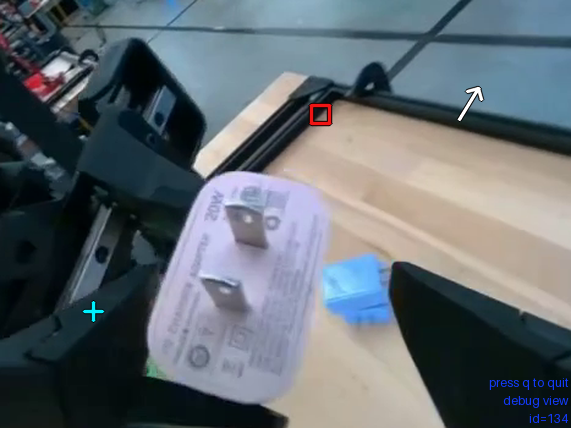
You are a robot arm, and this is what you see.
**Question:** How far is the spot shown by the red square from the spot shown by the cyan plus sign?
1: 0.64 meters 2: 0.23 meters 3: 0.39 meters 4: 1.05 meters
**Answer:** 1

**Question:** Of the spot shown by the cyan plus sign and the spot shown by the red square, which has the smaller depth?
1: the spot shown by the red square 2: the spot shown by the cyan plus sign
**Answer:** 2

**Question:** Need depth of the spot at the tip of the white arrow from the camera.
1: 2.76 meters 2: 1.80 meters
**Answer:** 2

